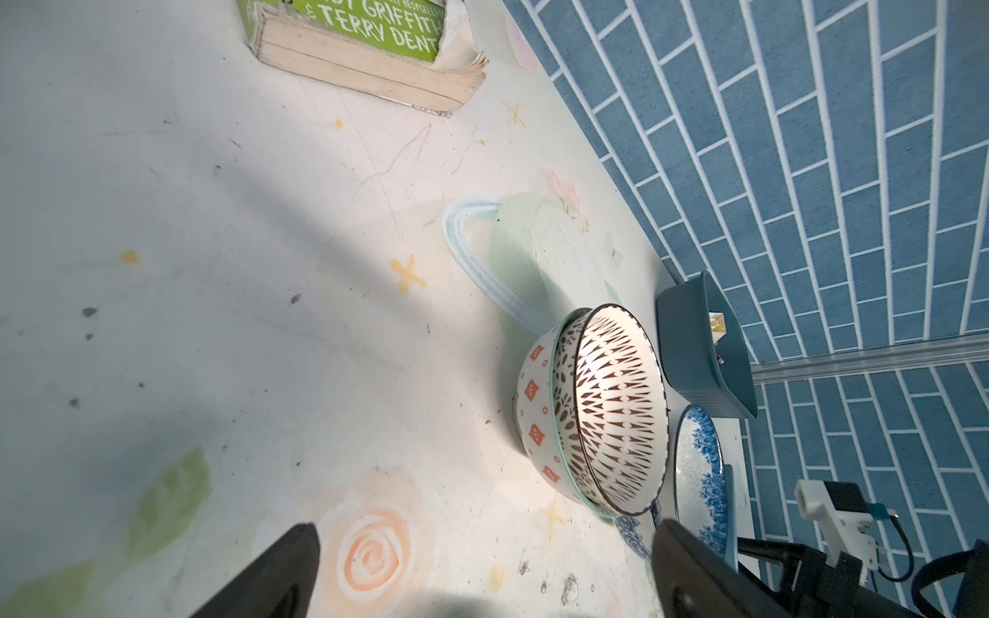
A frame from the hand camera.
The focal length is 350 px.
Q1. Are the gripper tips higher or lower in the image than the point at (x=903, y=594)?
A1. higher

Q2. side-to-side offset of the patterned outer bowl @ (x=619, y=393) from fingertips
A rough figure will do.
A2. right 4 inches

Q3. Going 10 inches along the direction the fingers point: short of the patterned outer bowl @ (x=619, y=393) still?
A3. no

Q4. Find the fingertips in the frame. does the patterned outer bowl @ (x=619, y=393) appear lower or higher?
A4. higher

